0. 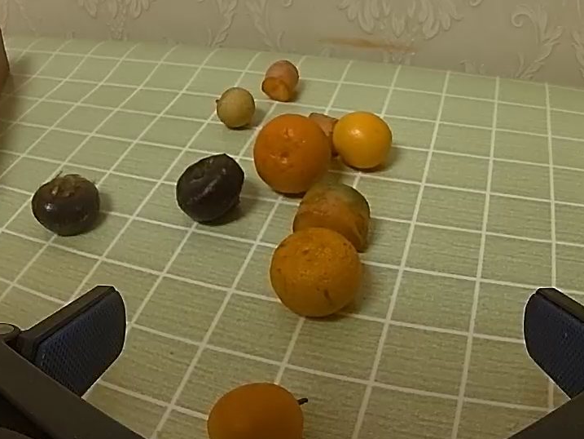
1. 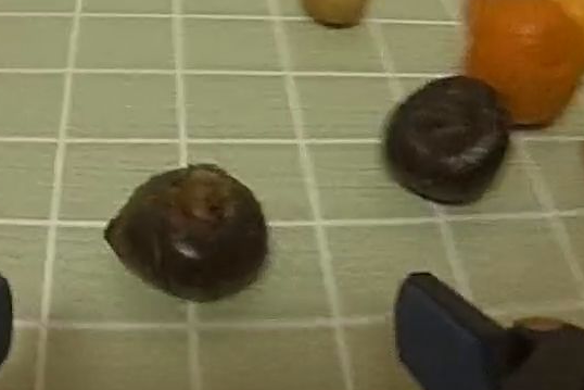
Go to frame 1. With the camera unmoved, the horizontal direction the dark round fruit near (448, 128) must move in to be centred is left.
